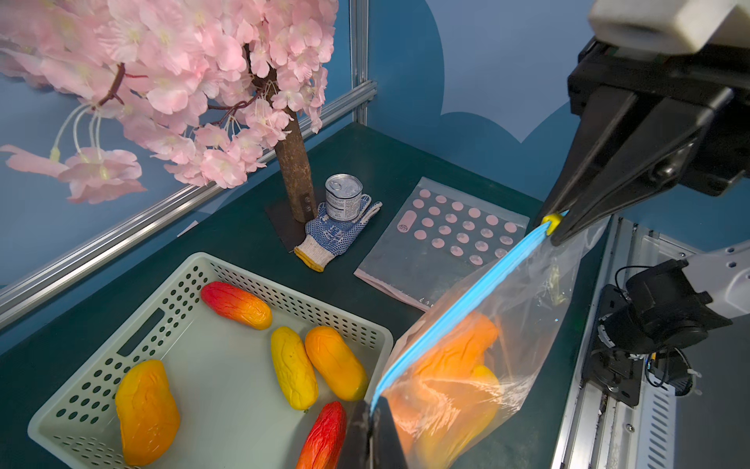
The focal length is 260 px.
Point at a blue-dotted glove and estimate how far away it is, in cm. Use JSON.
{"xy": [332, 235], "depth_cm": 52.2}
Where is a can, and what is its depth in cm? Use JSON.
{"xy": [342, 184], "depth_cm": 52.3}
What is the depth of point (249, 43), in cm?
27.1
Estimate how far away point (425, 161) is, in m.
0.689
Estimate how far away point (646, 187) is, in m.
0.166
